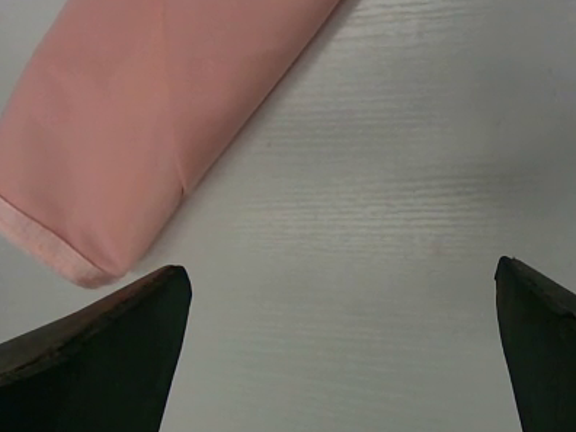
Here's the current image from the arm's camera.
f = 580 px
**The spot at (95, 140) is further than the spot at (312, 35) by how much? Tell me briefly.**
By about 3.5 cm.

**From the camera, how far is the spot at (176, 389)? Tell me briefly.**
I'd estimate 32.8 cm.

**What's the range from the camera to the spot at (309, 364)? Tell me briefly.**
27.8 cm or so.

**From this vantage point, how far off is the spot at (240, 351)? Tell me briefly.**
About 29.6 cm from the camera.

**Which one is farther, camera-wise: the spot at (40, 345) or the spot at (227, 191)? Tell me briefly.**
the spot at (227, 191)

